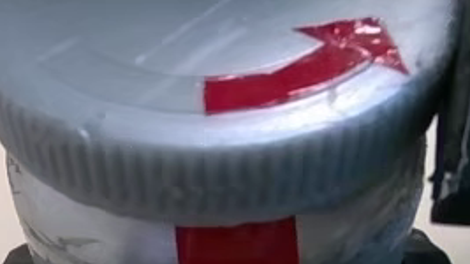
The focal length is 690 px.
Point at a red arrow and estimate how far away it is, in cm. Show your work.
Location: (359, 43)
Endpoints: (205, 86), (391, 41)
Apparent span = √((391 − 205)² + (86 − 41)²) = 191 px
Actual span ≈ 2.1 cm
Distance = focal length × actual span ÷ apparent span = 690 × 2.1 ÷ 191 = 7.6 cm
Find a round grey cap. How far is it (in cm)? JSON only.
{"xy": [203, 51], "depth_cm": 7.5}
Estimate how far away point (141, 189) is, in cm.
7.1
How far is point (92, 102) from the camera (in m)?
0.07
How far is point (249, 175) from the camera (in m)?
0.07
